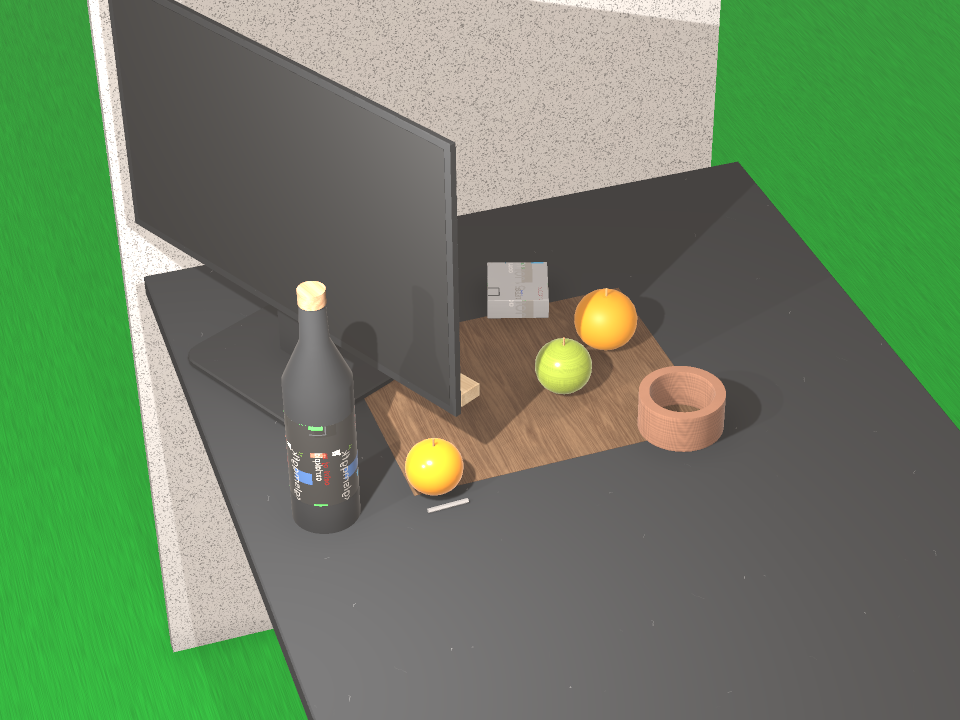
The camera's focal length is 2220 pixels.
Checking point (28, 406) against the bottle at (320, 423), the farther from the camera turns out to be point (28, 406).
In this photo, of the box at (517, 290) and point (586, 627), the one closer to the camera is point (586, 627).
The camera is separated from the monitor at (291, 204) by 2.5 m.
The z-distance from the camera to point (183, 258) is 3.0 m.
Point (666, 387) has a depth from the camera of 2.6 m.
